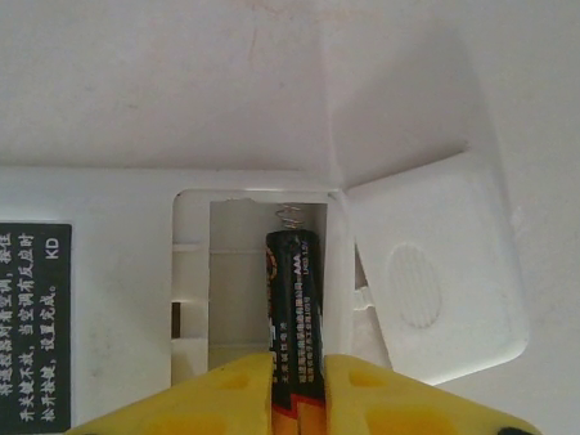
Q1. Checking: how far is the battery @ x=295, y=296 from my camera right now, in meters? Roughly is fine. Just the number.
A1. 0.09

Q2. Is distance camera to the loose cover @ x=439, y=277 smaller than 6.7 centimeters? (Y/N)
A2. N.

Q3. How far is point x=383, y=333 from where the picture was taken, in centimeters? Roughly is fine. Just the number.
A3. 11

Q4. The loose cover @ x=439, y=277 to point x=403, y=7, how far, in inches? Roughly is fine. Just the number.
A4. 2

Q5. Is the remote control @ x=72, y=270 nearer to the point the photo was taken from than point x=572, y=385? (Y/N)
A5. Y.

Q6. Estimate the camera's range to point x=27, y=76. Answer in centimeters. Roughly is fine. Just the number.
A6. 10

